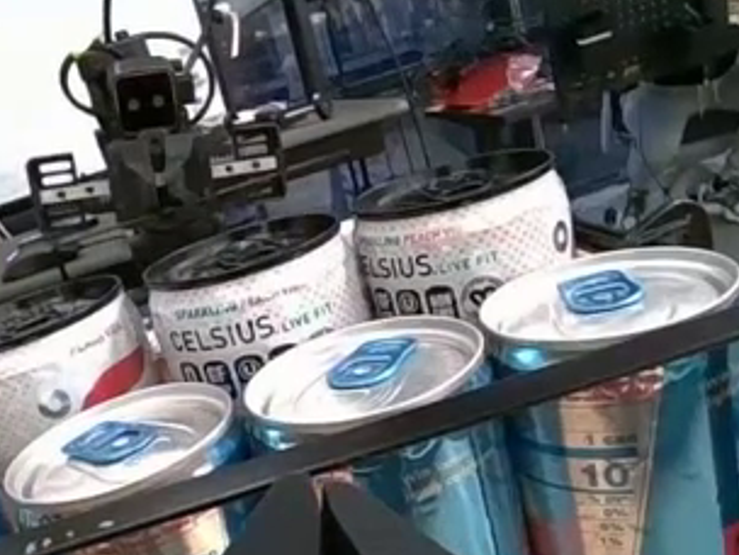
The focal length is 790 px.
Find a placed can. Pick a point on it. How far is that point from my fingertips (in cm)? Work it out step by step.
Where the fingertips would meet: at (337, 506), depth ≈ 10.9 cm
Placed can: at (254, 288), depth ≈ 19.1 cm
Ahead = object depth - fingertip depth = 19.1 - 10.9 = 8.2 cm
Right of the fingertips ≈ -1.2 cm
Down from the fingertips ≈ -3.9 cm
Total distance = √(ahead² + right² + down²) = √(8.2² + (-1.2)² + (-3.9)²) = 9.2 cm
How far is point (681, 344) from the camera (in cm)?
13.7
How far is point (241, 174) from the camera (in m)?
0.575
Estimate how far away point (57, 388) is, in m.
0.198
